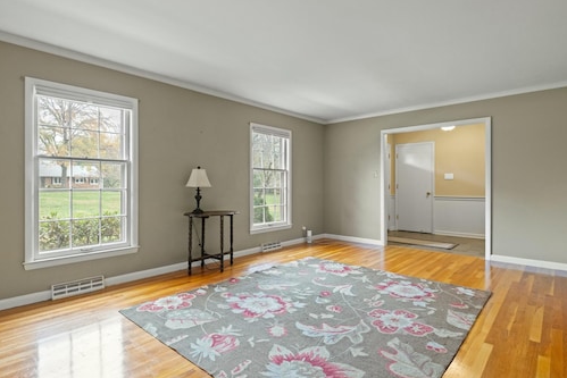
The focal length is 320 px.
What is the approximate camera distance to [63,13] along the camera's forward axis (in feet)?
8.40

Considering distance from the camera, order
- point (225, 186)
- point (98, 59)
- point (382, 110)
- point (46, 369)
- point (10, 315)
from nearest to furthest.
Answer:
point (46, 369), point (10, 315), point (98, 59), point (225, 186), point (382, 110)

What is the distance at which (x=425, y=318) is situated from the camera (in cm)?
287

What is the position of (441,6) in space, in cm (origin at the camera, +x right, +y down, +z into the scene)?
(123, -143, 254)

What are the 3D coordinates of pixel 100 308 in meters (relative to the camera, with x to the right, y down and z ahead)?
(-1.75, 1.14, 3.00)

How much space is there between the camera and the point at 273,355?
221cm

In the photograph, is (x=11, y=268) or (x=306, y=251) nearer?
(x=11, y=268)

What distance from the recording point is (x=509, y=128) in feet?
16.1

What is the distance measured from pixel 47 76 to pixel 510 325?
194 inches

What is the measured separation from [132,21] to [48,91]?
130cm

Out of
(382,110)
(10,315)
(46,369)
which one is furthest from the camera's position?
(382,110)

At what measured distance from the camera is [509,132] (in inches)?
193

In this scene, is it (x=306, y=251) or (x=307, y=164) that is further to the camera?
(x=307, y=164)

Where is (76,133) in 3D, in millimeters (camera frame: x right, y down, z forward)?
(-2289, -616, 3451)

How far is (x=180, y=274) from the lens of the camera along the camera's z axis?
417cm

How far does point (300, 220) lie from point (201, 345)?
4277 mm

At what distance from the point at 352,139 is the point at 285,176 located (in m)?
1.66

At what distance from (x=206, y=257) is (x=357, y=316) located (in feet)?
7.50

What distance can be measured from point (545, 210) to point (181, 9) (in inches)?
208

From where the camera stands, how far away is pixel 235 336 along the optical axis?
8.13ft

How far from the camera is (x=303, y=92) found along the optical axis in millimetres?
4882

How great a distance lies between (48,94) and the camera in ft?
10.5

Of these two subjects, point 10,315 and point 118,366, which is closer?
point 118,366
